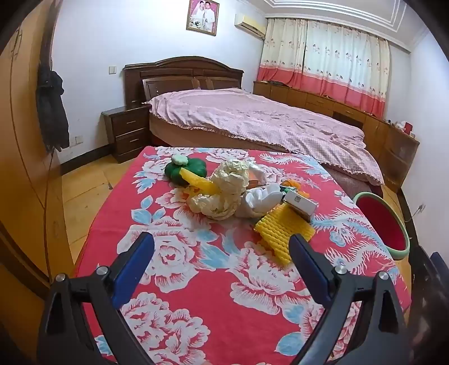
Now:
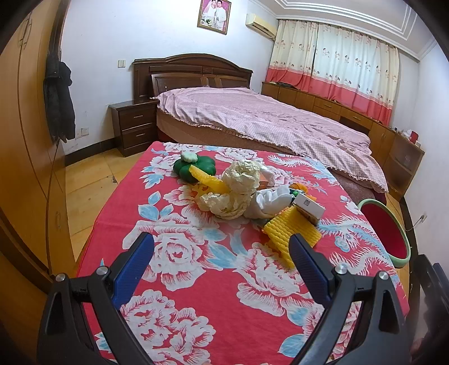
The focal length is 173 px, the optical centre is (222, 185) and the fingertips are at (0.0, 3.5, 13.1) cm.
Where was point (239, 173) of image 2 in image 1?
[227, 173]
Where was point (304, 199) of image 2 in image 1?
[294, 196]
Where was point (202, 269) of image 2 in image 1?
[194, 270]
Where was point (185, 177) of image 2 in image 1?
[176, 180]
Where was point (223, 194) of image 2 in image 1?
[213, 195]
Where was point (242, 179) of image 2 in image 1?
[231, 179]
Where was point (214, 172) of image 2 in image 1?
[205, 173]
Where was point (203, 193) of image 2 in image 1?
[194, 195]
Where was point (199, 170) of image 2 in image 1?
[189, 172]
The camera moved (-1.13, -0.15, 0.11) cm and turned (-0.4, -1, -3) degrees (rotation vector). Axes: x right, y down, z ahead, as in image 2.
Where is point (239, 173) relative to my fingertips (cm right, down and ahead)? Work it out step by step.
Same point in image 1: (227, 173)
Lens distortion: small
With the camera's turn undone = (227, 173) rotated by (0.4, 1, 3) degrees = (231, 172)
Disparity in x = 231 - 239 = -8 px, too small to triangulate
Depth ≈ 24.9 cm
Right of the camera = (x - centre x) × depth / focal length = (239 - 222) × 24.9 / 173 = 2.4 cm
Down from the camera = (y - centre y) × depth / focal length = (173 - 185) × 24.9 / 173 = -1.7 cm
Offset = (right, down, depth) - fingertips = (2.4, -1.7, 24.9) - (0.0, 3.5, 13.1) = (2.4, -5.2, 11.8) cm
Would closing now pinch that exact spot? no
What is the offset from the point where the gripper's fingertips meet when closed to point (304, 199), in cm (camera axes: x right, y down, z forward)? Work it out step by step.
Same point in image 1: (294, 196)
Lens distortion: small
With the camera's turn undone = (294, 196) rotated by (0.4, 1, 3) degrees = (297, 199)
Disparity in x = 297 - 304 = -7 px, too small to triangulate
Depth ≈ 22.9 cm
Right of the camera ≈ 11.8 cm
Down from the camera ≈ 2.0 cm
Offset = (right, down, depth) - fingertips = (11.8, 2.0, 22.9) - (0.0, 3.5, 13.1) = (11.8, -1.5, 9.8) cm
Would closing now pinch that exact spot? no
